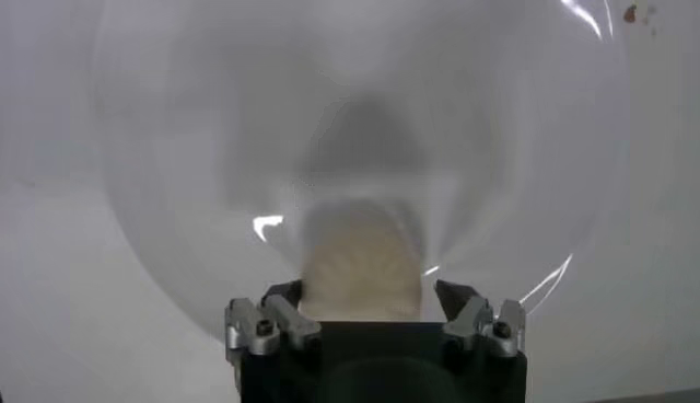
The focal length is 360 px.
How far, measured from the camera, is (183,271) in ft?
0.776

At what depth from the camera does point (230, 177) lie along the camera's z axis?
0.763ft

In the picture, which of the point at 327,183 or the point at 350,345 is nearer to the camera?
the point at 350,345

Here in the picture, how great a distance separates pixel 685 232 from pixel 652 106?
0.101 m

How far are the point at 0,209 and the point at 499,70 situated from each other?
0.334 metres

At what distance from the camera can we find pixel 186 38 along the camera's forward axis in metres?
0.210

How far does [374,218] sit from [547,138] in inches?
5.08

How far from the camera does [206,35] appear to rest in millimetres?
212

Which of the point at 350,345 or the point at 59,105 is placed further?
the point at 59,105

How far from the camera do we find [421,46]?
22.7 cm

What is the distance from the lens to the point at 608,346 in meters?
0.283

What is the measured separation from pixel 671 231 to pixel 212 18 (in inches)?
13.95

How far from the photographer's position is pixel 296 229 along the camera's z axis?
0.242 m

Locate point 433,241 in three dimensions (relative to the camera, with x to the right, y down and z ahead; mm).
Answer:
(56, 27, 253)

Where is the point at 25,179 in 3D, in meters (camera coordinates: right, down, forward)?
(-0.210, -0.015, 0.227)

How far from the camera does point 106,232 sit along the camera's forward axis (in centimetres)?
23.7

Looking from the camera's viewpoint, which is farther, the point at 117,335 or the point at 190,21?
the point at 117,335

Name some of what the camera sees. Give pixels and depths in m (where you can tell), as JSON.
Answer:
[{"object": "plate", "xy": [198, 164], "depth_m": 0.228}, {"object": "bun", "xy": [361, 263]}]
